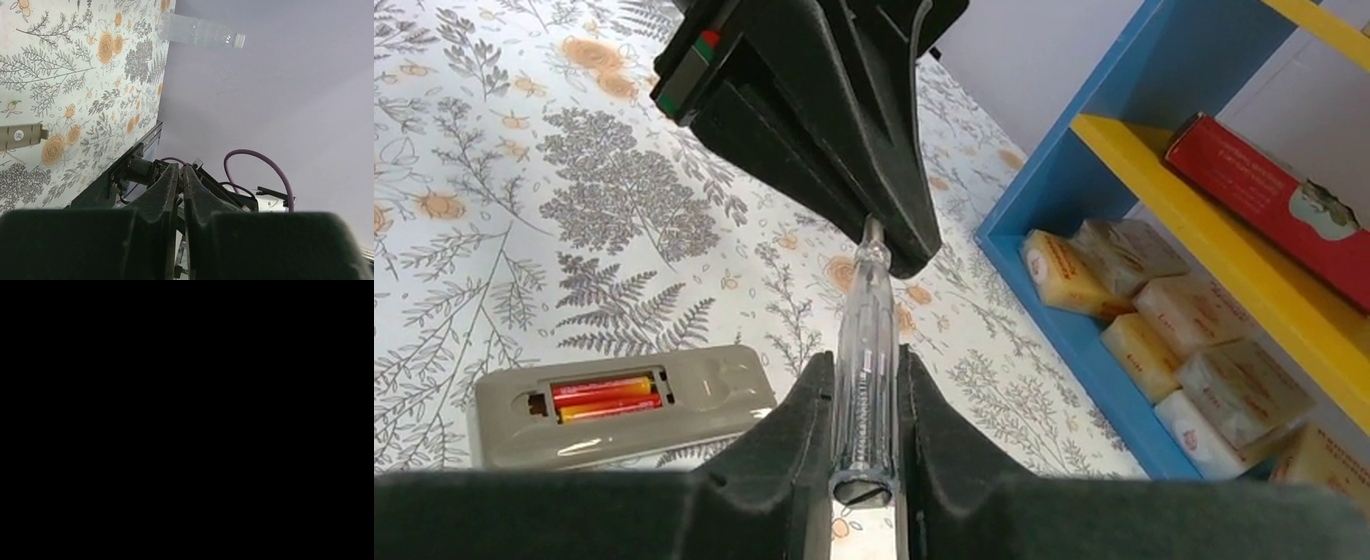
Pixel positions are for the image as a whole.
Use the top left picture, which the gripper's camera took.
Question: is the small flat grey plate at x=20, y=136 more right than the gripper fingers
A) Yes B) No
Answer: B

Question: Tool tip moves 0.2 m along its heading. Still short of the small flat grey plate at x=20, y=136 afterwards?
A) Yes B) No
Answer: B

